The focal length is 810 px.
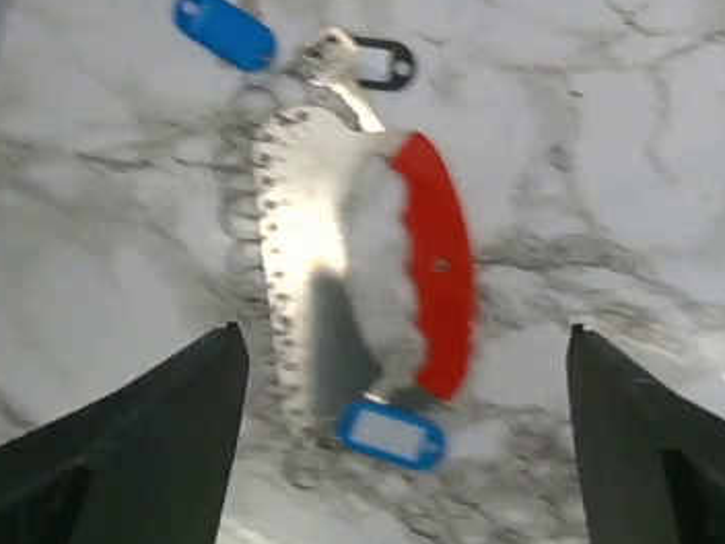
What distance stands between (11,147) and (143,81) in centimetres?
6.3

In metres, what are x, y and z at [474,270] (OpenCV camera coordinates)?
(0.050, -0.001, 0.354)

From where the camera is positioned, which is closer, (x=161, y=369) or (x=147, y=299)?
(x=161, y=369)

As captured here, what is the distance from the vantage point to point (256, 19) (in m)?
0.35

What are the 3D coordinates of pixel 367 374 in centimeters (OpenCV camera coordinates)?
(0.3, 4.4, 35.5)

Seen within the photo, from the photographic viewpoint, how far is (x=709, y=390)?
1.159 ft

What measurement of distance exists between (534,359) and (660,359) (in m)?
0.06

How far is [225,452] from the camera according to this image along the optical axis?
0.14m

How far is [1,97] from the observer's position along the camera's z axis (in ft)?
1.18

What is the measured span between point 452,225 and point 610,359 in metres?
0.23

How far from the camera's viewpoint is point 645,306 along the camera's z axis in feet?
1.16

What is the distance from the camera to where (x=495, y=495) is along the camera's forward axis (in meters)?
0.36

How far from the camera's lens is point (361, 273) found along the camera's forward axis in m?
0.36

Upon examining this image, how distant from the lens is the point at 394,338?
1.169ft

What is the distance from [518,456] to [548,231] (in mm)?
101

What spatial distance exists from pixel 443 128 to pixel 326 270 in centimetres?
8.1

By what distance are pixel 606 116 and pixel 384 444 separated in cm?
17.5

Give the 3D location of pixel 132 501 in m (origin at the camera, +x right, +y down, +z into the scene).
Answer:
(-0.027, 0.028, 0.101)

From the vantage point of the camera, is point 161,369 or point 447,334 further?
point 447,334

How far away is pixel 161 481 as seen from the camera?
0.11 metres
